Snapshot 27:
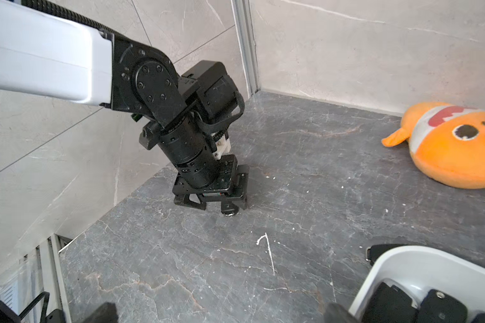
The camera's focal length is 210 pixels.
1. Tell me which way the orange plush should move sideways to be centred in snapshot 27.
Left
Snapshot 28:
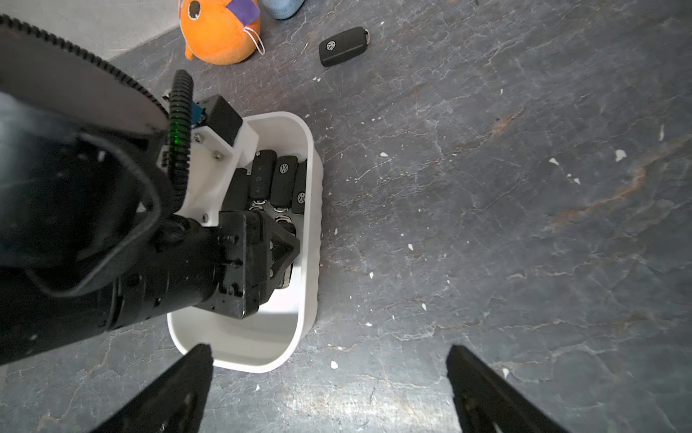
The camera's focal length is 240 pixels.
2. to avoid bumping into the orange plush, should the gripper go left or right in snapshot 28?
Right
